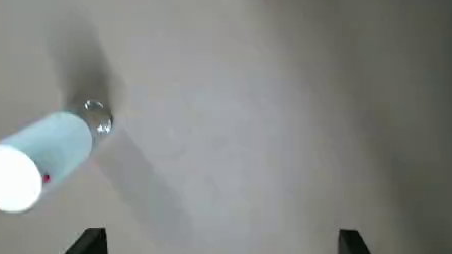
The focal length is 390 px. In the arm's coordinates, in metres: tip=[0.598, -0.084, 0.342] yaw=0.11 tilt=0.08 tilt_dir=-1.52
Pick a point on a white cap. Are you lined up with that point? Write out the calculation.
White cap: at (7, 178)
Going straight down, the gripper lands at: (245, 90)
Error right in the image ≈ -0.200 m
Error up in the image ≈ -0.045 m
Image right, in the arm's axes = (cos(yaw), sin(yaw)) = (cos(0.11), sin(0.11)) = (0.994, 0.110)
Image up, in the arm's axes = (-sin(yaw), cos(yaw)) = (-0.110, 0.994)
Move = error right * image right + error up * image up = -0.200 * (0.994, 0.110) + (-0.045) * (-0.110, 0.994) = (-0.194, -0.067) m
Target = tip + move = (0.598, -0.084) + (-0.194, -0.067) = (0.404, -0.151) m
Length of the move = sqrt((-0.194)^2 + (-0.067)^2) = 0.205 m
Lined up (within 0.02 m)? 0.205 >= 0.02, so no
